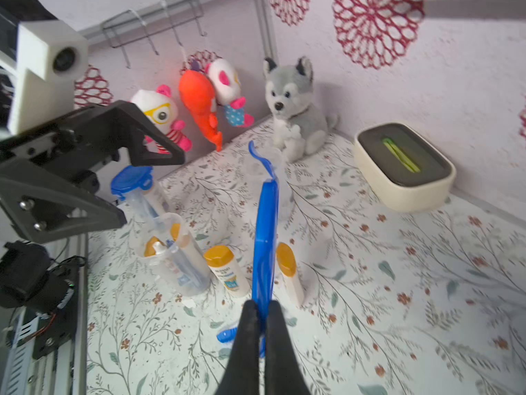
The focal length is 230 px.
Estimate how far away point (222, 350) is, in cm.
36.0
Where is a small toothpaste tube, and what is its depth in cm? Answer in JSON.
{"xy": [284, 253], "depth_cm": 31.3}
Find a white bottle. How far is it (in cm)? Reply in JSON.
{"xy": [222, 263], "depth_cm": 34.0}
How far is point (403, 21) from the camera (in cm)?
42.7
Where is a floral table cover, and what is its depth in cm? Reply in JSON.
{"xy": [441, 294], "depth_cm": 34.3}
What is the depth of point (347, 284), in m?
0.383
